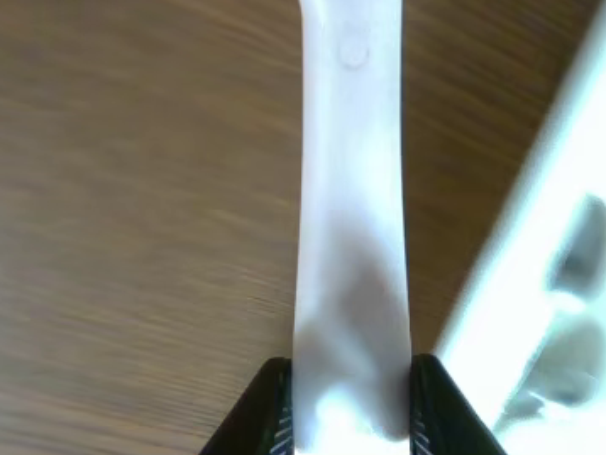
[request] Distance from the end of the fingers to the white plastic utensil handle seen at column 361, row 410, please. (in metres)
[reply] 0.004 metres
